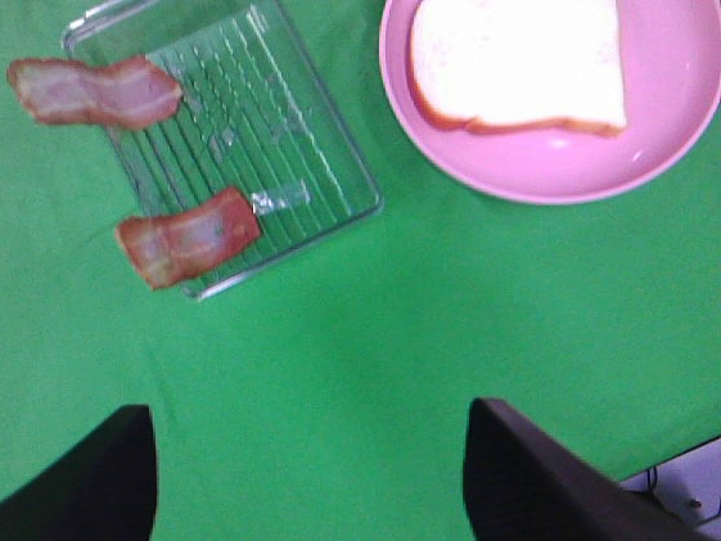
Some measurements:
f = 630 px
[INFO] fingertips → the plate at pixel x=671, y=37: 16 inches
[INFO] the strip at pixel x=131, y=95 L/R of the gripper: left
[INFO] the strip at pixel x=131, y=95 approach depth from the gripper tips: 14 inches
